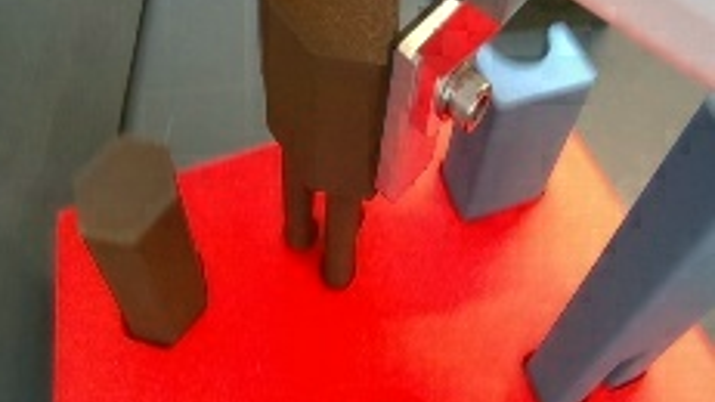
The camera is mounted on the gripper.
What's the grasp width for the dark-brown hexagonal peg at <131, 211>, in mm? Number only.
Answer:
28
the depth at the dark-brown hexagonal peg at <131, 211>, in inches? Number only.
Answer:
5.6
